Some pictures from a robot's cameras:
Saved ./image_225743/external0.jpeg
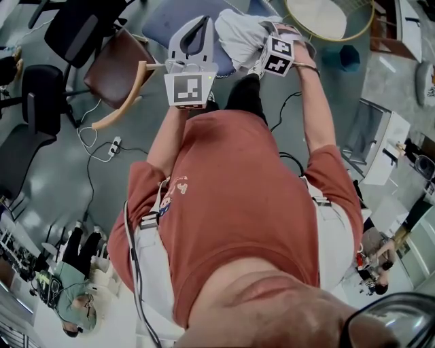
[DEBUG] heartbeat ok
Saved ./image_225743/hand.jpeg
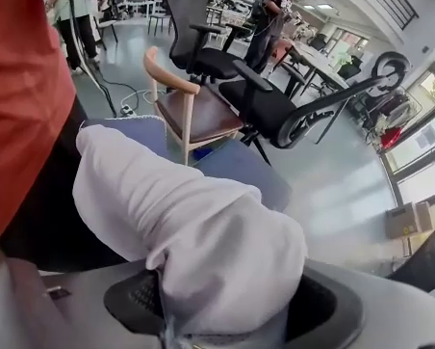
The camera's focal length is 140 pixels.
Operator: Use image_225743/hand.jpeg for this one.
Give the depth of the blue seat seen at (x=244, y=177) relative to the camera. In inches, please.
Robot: 25.2 in
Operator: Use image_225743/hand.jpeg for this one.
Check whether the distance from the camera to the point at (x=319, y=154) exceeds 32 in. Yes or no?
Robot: yes
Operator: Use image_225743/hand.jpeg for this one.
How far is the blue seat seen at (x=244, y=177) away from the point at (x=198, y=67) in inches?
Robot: 39.4 in
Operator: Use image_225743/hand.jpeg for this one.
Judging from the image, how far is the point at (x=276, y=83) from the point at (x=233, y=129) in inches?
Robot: 94.6 in
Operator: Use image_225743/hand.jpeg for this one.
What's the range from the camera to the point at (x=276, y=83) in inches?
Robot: 93.4 in
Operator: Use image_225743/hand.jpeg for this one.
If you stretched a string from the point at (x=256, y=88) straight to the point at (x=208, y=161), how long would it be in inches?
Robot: 16.3 in
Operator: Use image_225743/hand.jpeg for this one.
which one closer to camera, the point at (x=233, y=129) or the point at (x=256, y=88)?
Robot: the point at (x=256, y=88)
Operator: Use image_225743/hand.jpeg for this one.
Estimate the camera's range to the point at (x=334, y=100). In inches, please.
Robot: 18.7 in
